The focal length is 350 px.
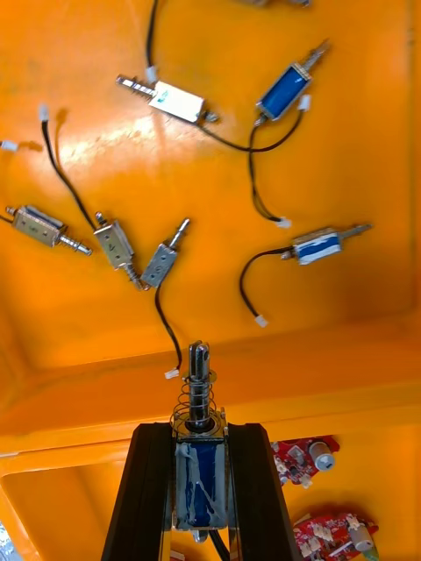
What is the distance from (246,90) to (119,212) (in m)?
0.111

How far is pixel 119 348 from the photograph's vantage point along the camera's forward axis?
0.884 ft

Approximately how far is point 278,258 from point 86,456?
18.4cm

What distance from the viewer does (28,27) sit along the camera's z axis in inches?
7.83

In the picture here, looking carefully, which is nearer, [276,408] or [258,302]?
[276,408]

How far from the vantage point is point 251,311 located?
251 millimetres

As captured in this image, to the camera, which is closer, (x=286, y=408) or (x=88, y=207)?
(x=286, y=408)

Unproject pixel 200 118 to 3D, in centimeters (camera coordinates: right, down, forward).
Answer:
(-0.1, -9.3, 20.9)

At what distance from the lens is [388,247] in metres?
0.232

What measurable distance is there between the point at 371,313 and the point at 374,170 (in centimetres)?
10.1

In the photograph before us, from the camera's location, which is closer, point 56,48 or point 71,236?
point 56,48

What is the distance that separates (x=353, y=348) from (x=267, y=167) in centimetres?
13.3

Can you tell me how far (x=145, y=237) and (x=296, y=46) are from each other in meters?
0.148

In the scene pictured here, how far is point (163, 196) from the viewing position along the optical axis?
229 millimetres

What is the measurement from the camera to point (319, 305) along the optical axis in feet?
0.817

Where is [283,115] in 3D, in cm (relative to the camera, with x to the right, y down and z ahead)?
(4.9, -9.5, 20.7)

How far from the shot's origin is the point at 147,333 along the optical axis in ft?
0.866

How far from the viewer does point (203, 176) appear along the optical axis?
22.3 cm

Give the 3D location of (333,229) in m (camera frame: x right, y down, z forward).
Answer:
(0.088, -0.029, 0.230)

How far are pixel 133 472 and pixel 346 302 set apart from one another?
0.674 ft

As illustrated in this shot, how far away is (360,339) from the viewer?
0.779 ft
